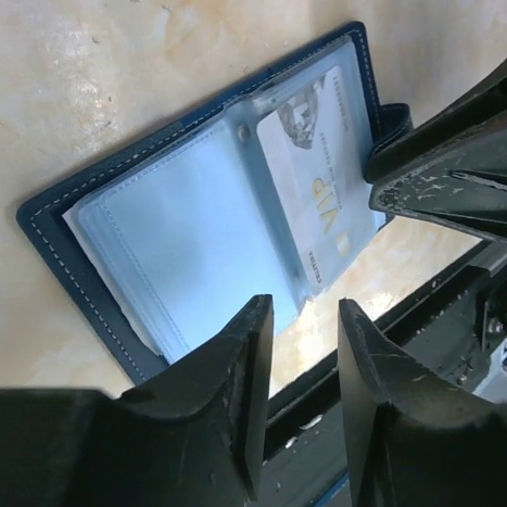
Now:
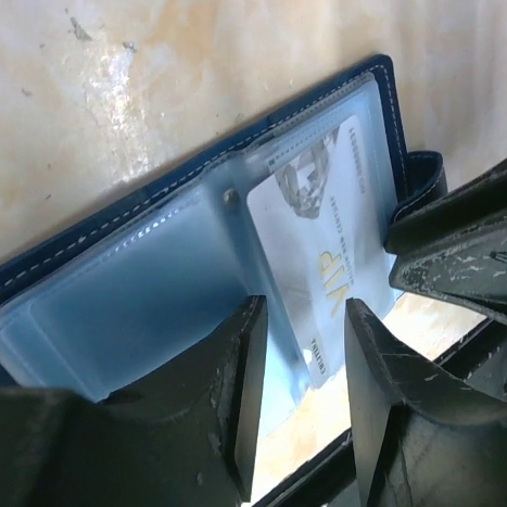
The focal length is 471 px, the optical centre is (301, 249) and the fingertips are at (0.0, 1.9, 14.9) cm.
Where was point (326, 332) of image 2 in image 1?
[321, 246]
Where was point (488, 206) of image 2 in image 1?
[444, 134]
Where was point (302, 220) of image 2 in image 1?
[299, 150]
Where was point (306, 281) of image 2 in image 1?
[304, 201]
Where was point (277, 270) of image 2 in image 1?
[281, 191]
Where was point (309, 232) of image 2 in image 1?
[305, 161]
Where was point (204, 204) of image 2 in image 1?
[224, 135]
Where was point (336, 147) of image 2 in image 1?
[323, 91]
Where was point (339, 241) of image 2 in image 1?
[328, 170]
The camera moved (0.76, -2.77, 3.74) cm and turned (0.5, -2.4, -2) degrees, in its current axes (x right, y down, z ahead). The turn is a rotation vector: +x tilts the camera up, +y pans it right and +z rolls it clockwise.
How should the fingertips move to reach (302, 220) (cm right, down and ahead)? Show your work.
In image 1: (299, 150)
Lens distortion: small
With the camera's turn undone = (299, 150) rotated by (-0.5, 2.4, 2) degrees = (322, 155)
Shift in y = 155 - 220 = -65 px
Pixels from centre = 155 - 249 = -94 px
Depth = (focal length × move down - pixels from centre × move ahead) / shift = (471 × (-2.77) - (-94) × 3.74) / (-65) = (-1304.67 - (-351.56)) / (-65) = -953.11 / (-65) = 14.7 cm
Right of the camera = (x - centre x) × depth / focal length = (302 - 301) × 14.7 / 471 = 0.0 cm
Down from the camera = (y - centre y) × depth / focal length = (220 - 249) × 14.7 / 471 = -0.9 cm
Offset = (right, down, depth) - fingertips = (0.0, -0.9, 14.7) - (0.0, 1.9, 14.9) = (0.0, -2.8, -0.2) cm
Is that point where the fingertips would close? no
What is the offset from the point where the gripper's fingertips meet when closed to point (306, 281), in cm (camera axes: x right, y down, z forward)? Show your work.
In image 1: (304, 201)
Lens distortion: small
With the camera's turn undone = (304, 201) rotated by (-0.5, 2.4, 2) degrees = (325, 206)
Shift in y = 206 - 281 = -75 px
Pixels from centre = 206 - 249 = -43 px
Depth = (focal length × move down - pixels from centre × move ahead) / shift = (471 × (-2.77) - (-43) × 3.74) / (-75) = (-1304.67 - (-160.82)) / (-75) = -1143.85 / (-75) = 15.3 cm
Right of the camera = (x - centre x) × depth / focal length = (306 - 301) × 15.3 / 471 = 0.2 cm
Down from the camera = (y - centre y) × depth / focal length = (281 - 249) × 15.3 / 471 = 1.0 cm
Offset = (right, down, depth) - fingertips = (0.2, 1.0, 15.3) - (0.0, 1.9, 14.9) = (0.2, -0.9, 0.4) cm
Is that point where the fingertips would close? maybe
